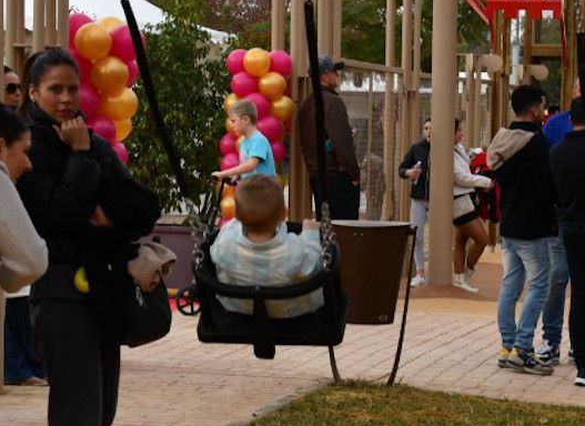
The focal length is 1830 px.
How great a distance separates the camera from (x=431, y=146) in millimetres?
18706

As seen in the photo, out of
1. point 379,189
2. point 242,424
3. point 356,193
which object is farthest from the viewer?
point 379,189

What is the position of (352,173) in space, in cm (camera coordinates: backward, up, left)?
(-1651, 36, -54)

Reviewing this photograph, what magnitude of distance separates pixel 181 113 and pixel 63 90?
14246mm

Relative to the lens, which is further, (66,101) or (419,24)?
(419,24)

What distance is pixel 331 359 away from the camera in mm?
12129

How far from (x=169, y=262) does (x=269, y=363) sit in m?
6.55

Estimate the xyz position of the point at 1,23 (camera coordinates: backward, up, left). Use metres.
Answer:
(-11.47, 1.18, 1.81)

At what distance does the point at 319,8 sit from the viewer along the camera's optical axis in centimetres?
1781

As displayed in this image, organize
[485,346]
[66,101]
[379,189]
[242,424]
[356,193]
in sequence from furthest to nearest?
[379,189], [356,193], [485,346], [242,424], [66,101]

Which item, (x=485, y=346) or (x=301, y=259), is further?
(x=485, y=346)

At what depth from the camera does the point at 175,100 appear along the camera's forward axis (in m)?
21.0

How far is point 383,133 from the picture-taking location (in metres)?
21.6

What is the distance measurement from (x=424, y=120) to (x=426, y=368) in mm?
12545

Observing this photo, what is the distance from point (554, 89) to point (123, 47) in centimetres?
3502

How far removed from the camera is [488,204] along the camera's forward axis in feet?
71.0

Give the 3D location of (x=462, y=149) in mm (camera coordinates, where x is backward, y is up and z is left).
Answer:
(-19572, 684, -1821)

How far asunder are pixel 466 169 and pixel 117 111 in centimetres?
534

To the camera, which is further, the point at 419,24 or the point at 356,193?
the point at 419,24

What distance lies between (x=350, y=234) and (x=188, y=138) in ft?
30.5

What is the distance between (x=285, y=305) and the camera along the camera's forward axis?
23.1 ft

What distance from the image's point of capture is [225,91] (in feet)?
70.0

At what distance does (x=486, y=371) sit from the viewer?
42.9ft
